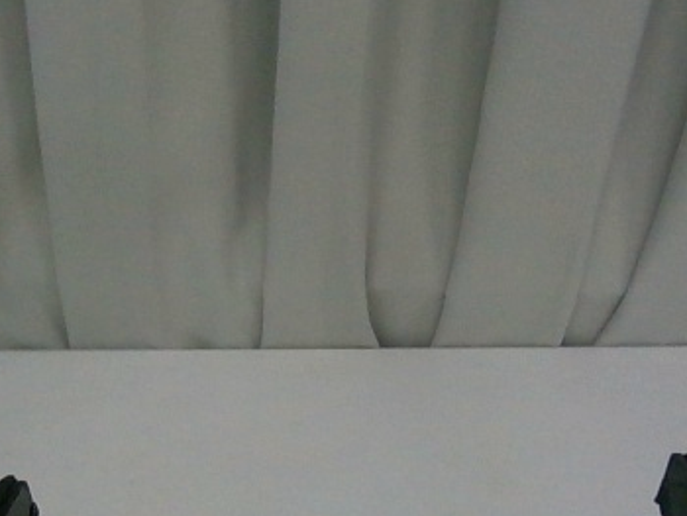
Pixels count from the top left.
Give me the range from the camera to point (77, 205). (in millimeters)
484
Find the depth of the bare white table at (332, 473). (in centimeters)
47.1
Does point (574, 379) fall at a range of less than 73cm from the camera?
yes
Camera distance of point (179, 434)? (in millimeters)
493
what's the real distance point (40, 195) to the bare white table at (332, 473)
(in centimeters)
25.9
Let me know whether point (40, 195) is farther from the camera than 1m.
no
